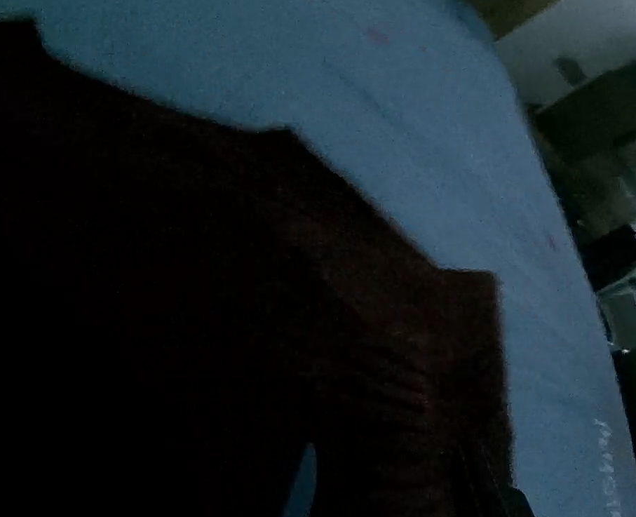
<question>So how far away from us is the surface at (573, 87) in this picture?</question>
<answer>about 161.4 cm</answer>
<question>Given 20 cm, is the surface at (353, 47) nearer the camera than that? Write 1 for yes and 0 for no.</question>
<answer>0</answer>
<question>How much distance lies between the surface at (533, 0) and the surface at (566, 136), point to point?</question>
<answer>about 61.2 cm</answer>
